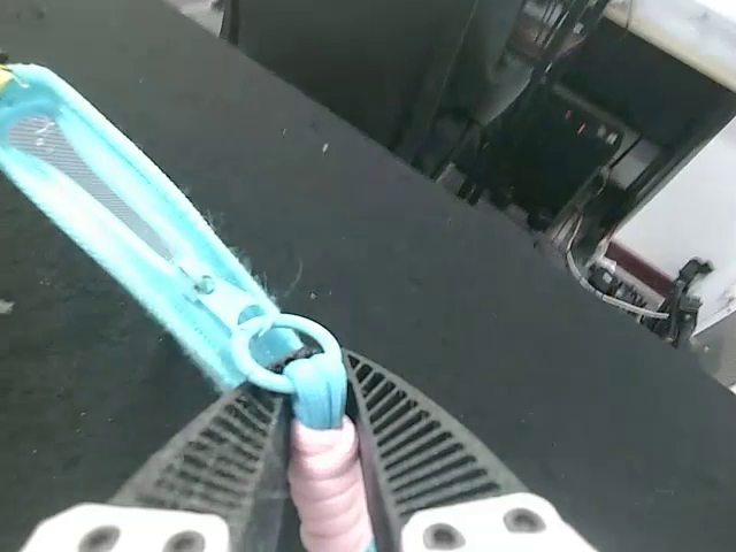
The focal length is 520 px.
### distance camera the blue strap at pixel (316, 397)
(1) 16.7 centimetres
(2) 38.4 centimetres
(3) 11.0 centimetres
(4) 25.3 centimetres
(3)

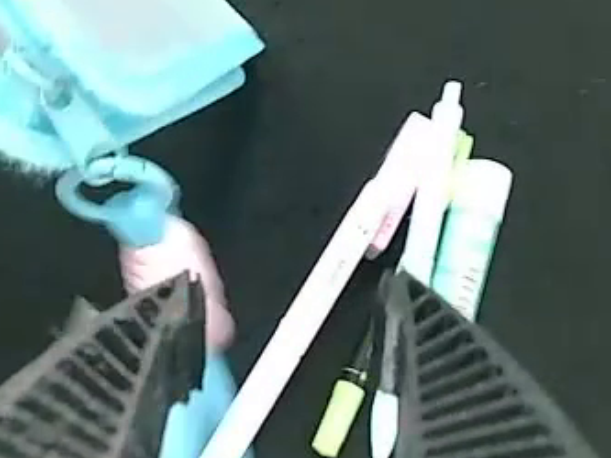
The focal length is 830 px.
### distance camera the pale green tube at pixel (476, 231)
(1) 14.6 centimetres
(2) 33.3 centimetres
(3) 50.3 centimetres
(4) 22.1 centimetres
(2)

